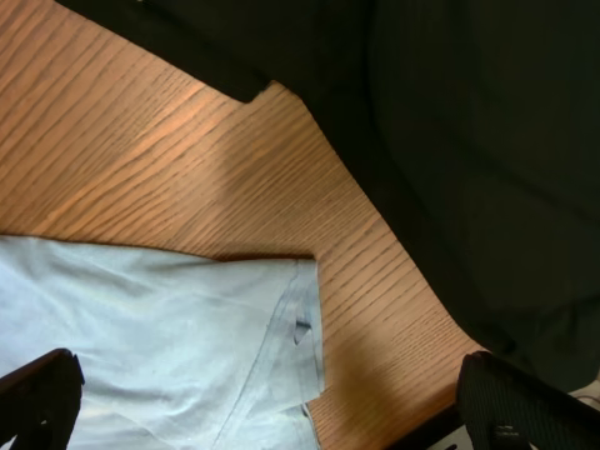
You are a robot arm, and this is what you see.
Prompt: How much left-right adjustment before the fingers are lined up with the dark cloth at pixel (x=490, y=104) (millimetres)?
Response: About 165 mm right.

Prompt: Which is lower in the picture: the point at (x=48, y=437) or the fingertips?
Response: In the picture, the point at (x=48, y=437) appears lower than the fingertips.

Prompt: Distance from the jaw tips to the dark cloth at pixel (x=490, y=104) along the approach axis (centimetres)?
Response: Around 24.2 cm forward.

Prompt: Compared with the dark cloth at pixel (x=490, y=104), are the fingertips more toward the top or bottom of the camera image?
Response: The fingertips are nearer the bottom of the camera image than the dark cloth at pixel (x=490, y=104).

